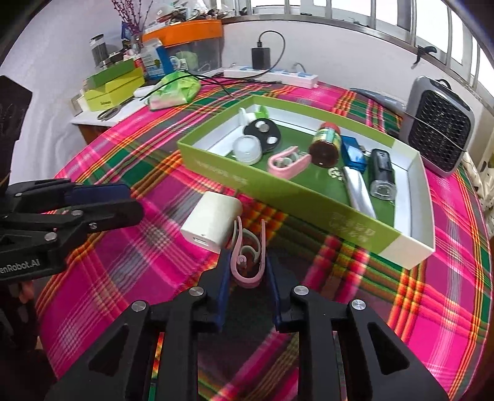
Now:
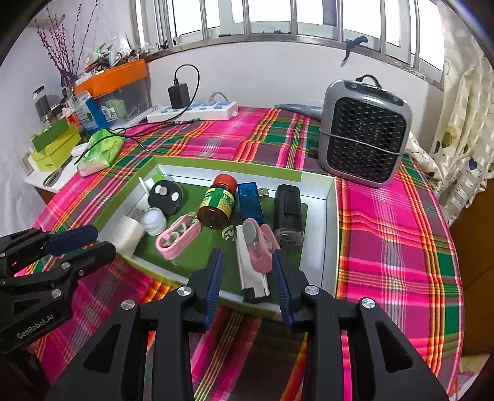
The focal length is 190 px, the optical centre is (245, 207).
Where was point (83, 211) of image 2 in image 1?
[155, 136]
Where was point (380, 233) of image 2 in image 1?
[445, 211]
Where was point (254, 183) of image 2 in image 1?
[354, 139]
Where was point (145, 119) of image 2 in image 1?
[221, 73]
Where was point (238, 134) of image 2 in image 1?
[323, 102]
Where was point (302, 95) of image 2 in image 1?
[373, 86]
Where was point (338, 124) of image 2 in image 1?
[422, 110]
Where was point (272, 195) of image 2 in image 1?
[367, 154]
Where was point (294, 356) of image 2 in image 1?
[394, 295]
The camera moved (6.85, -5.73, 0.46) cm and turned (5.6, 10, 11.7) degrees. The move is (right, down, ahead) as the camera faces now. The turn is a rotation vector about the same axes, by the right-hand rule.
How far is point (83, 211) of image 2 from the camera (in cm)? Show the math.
In image 1: (155, 136)
Lens distortion: too large to triangulate
Estimated depth ≈ 22.9 cm
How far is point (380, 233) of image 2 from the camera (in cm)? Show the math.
In image 1: (445, 211)
Lens distortion: too large to triangulate
Estimated depth ≈ 17.3 cm
